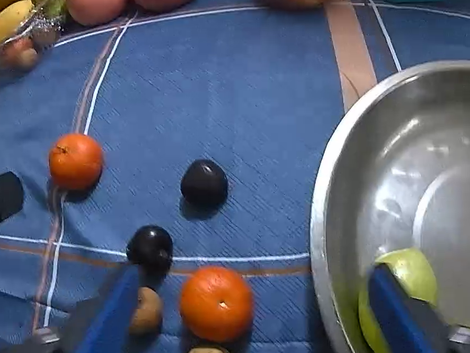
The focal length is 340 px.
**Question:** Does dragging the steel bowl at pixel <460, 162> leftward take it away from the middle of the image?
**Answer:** no

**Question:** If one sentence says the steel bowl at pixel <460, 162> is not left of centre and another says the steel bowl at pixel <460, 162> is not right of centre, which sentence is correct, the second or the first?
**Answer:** the first

